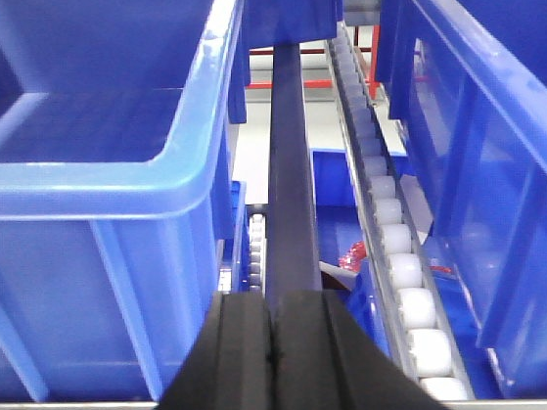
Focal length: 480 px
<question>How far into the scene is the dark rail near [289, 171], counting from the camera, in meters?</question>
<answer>0.427 meters</answer>
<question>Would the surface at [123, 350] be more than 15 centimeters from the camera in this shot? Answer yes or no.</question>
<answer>Yes</answer>
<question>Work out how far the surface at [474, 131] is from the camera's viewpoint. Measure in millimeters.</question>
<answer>298 millimeters</answer>
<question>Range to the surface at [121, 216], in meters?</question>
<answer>0.181 meters</answer>
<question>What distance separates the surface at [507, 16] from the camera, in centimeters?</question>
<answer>54.7 centimeters</answer>
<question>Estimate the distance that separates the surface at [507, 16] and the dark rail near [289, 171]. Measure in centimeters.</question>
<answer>33.2 centimeters</answer>
